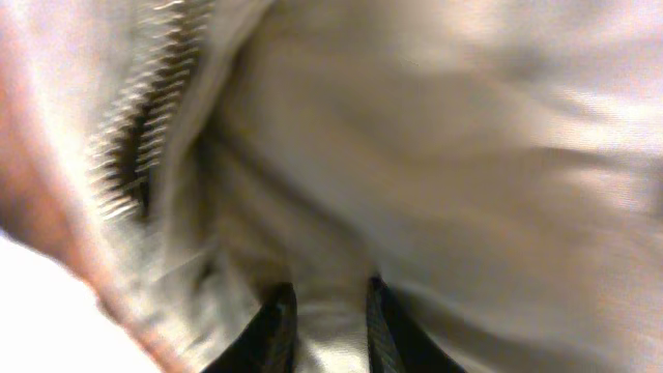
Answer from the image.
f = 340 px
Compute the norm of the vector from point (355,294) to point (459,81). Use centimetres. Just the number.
6.5
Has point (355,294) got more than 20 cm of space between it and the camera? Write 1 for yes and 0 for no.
0
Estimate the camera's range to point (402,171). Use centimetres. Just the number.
9.1
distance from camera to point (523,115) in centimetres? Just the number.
8.6
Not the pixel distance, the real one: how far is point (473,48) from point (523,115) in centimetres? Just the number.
2.1
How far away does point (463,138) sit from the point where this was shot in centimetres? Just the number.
8.8
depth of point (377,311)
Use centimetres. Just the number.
7.6
